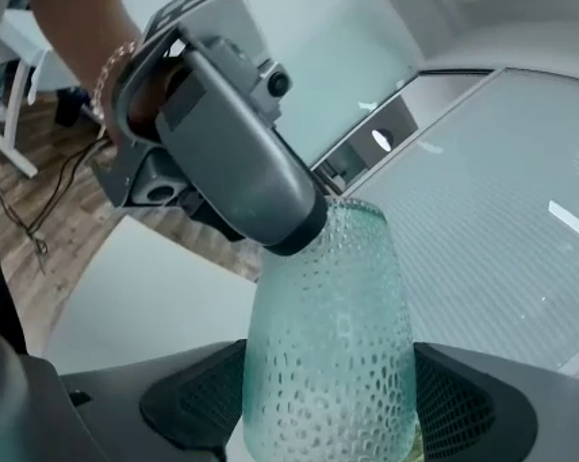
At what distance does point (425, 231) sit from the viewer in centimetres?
61.9

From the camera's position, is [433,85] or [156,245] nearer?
[156,245]

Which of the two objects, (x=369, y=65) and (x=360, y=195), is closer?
(x=360, y=195)

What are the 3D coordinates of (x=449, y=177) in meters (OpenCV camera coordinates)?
(0.629, -0.227, 0.645)

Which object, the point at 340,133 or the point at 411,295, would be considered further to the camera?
the point at 340,133

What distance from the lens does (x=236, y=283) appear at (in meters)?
0.549

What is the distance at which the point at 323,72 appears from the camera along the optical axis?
1.536m

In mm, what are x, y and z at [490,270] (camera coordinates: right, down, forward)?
(539, 105, 380)

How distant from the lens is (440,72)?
1.202 meters

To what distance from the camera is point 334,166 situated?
2.085m

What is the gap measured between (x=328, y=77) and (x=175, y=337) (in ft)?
6.727

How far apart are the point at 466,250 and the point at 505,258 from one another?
120mm

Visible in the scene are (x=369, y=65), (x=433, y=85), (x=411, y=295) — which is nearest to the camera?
(x=411, y=295)

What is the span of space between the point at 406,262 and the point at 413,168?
20.26 inches

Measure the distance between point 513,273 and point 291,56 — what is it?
2072 millimetres

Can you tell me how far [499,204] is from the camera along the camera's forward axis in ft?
1.423

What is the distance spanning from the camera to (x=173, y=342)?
333 mm

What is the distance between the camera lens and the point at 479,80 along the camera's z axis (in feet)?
2.756

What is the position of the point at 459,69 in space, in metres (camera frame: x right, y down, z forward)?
(1.237, -1.312, 1.001)

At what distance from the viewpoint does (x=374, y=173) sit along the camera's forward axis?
1.057 meters

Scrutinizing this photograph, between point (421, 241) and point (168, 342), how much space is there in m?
0.759

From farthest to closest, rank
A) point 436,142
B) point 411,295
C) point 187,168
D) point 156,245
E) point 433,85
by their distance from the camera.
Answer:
point 433,85 → point 436,142 → point 411,295 → point 156,245 → point 187,168

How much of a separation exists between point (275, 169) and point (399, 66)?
230.8 cm
